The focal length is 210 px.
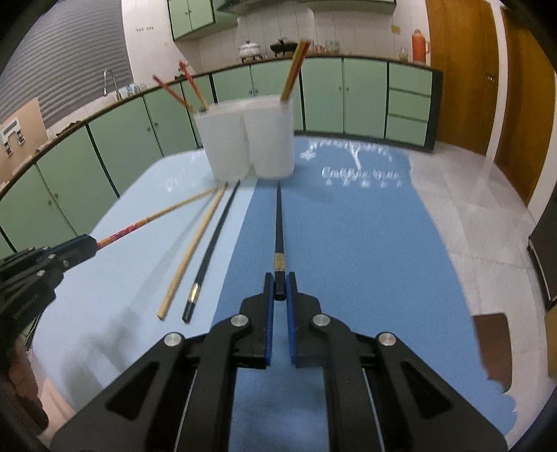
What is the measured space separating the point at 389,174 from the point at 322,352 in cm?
33.2

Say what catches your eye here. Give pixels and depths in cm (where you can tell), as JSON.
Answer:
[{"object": "darker blue cloth", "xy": [366, 243], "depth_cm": 21.8}, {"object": "black chopstick", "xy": [279, 223]}, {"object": "plain wooden chopstick", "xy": [191, 250], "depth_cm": 23.2}]

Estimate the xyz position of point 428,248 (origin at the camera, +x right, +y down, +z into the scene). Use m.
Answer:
(0.171, 0.024, 0.201)

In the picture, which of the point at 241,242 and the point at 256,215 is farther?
the point at 256,215

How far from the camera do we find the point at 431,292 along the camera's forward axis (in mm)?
162

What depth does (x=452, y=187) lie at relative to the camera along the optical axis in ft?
3.59

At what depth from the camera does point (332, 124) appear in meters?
1.68

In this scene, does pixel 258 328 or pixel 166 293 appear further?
pixel 166 293

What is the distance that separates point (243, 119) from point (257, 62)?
5.904 feet

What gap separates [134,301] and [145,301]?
0.053 ft

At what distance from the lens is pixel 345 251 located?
214 mm

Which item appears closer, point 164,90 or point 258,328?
point 258,328

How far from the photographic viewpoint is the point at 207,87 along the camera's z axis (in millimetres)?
1735

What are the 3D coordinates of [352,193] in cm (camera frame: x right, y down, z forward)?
(10.2, -4.7, 28.5)

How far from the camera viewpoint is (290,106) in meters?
0.26

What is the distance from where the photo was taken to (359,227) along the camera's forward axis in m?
0.24

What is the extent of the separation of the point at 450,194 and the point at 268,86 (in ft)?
5.61

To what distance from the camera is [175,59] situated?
5.554ft
